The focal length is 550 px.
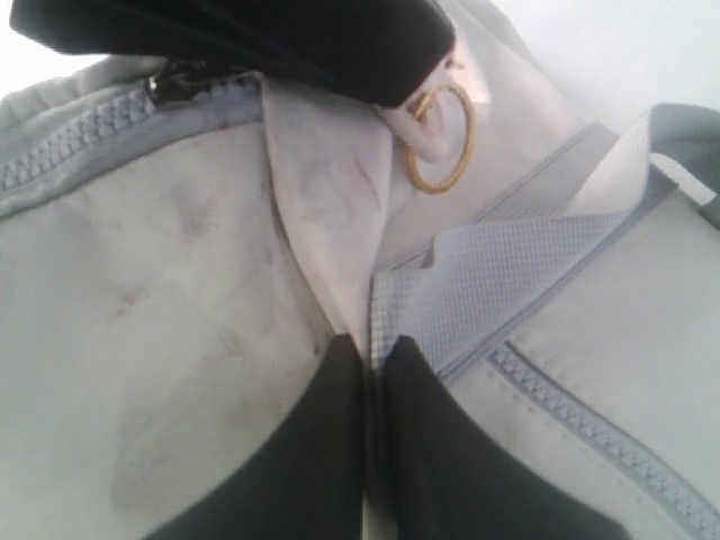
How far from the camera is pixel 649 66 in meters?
0.257

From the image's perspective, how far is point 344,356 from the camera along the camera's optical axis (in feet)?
0.348

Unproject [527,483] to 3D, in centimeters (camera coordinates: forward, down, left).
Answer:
(6.6, 2.8, -2.0)

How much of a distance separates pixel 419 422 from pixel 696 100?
0.762ft

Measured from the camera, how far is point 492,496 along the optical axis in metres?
0.063

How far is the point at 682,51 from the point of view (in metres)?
0.256

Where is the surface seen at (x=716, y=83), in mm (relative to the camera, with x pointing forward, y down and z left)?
(246, -71, -158)

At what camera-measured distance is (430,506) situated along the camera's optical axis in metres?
0.062

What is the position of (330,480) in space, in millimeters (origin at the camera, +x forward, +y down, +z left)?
(70, 29, 4)

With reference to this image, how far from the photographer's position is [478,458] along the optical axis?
0.243 feet

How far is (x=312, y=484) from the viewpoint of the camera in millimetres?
68

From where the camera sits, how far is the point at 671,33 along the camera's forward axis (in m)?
0.261

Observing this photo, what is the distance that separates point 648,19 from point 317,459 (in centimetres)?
27.6

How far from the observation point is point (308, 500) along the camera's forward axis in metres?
0.064

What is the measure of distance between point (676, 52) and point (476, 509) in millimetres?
265
